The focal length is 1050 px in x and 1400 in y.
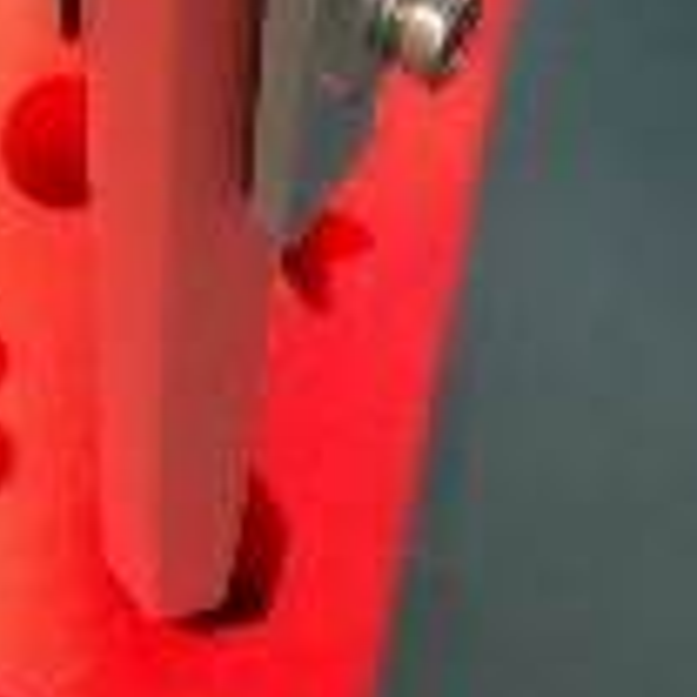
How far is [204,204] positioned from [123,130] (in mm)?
13

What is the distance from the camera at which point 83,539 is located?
232 millimetres

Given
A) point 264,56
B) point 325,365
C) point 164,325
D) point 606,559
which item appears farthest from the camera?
point 606,559

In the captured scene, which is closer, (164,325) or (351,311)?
(164,325)

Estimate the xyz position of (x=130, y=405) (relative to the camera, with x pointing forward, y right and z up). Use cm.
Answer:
(17.4, -3.7, -0.7)

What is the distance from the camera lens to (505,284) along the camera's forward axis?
345mm

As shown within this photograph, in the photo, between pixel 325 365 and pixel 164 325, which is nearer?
pixel 164 325

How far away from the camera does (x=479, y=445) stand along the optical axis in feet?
1.052

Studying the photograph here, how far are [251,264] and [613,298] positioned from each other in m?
0.219

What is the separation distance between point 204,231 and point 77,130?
16.5 centimetres

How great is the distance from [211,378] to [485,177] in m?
0.208

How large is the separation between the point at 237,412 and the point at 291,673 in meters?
0.066

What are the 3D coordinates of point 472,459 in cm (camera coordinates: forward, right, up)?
(31.9, 3.5, -2.4)

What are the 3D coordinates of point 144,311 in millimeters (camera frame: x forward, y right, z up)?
(155, -31, 4)

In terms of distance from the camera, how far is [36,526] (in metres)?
0.231

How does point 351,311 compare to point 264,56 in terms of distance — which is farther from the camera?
point 351,311

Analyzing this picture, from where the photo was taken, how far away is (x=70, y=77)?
0.283 meters

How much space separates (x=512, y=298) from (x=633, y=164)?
65 mm

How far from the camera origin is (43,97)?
0.927 ft

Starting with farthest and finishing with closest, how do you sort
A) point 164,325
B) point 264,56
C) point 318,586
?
point 318,586
point 164,325
point 264,56

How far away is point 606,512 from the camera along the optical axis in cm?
32.1

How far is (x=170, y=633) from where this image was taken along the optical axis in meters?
0.228

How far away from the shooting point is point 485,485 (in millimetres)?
316
